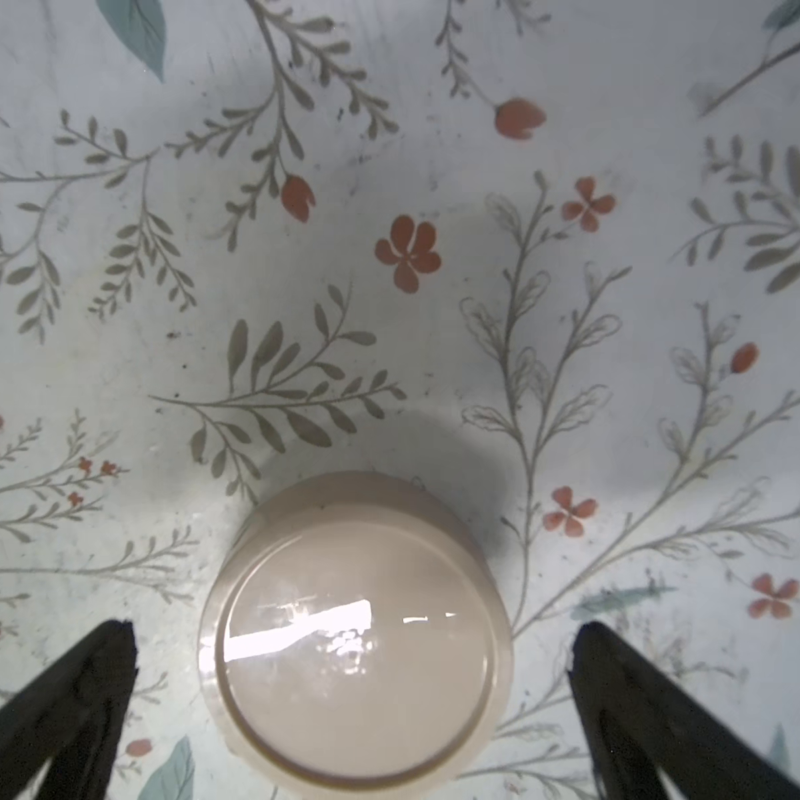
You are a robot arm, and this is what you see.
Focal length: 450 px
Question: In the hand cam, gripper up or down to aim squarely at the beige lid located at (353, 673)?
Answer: down

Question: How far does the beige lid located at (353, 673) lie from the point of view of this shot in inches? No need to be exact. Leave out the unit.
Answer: 4

